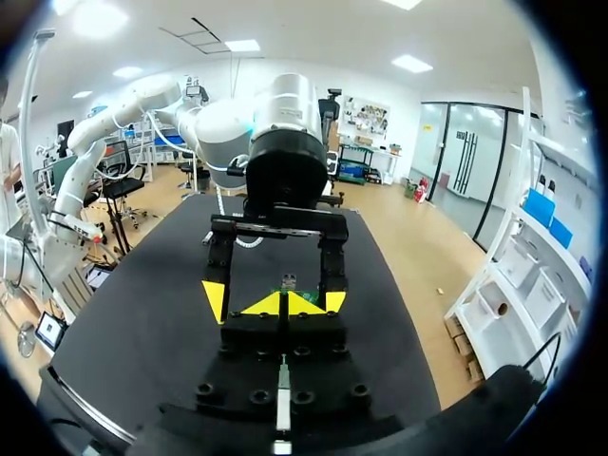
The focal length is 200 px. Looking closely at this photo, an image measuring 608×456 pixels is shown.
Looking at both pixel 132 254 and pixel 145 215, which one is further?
pixel 145 215

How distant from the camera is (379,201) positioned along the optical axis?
3062 mm

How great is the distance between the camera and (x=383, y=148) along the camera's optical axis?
12.672ft

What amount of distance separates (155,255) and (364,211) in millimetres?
2610

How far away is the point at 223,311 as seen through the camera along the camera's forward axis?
0.506ft

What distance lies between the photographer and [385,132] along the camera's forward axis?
372.7 cm

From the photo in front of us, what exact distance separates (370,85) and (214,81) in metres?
3.25

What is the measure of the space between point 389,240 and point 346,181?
197.7cm

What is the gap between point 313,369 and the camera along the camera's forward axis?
57mm

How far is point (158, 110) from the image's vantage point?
431 mm

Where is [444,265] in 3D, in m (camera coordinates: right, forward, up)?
(1.664, 1.680, -0.486)

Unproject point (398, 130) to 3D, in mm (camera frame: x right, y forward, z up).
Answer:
(2399, 3699, 2026)

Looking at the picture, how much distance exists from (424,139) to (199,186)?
15.221ft

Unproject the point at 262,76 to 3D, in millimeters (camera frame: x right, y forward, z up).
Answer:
(-568, 3201, 2874)

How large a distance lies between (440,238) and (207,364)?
9.553 ft

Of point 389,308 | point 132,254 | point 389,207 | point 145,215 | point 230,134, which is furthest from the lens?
point 389,207

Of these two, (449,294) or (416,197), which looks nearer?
(449,294)

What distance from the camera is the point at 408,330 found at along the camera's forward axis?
0.30 metres

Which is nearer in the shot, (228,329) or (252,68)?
(228,329)

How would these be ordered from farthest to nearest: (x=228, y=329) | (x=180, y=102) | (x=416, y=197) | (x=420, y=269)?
(x=416, y=197) > (x=420, y=269) > (x=180, y=102) > (x=228, y=329)

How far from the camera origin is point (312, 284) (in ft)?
1.35

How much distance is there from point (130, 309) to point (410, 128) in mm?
5120

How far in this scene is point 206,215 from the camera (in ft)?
2.03
